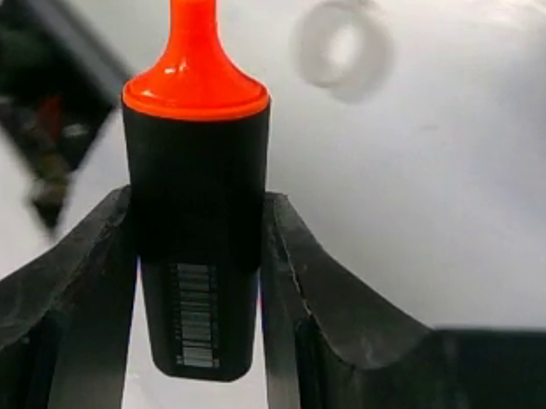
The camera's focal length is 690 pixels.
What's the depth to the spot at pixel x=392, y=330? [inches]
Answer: I'd estimate 3.1 in.
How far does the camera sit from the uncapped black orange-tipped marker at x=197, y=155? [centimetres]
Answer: I'd say 12.5 cm.
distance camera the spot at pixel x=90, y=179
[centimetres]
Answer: The depth is 53.0 cm.
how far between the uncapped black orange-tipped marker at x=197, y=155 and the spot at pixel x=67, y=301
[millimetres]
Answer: 46 mm
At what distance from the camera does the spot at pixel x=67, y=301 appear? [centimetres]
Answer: 8.7 cm.
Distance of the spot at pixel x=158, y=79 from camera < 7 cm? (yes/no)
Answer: no
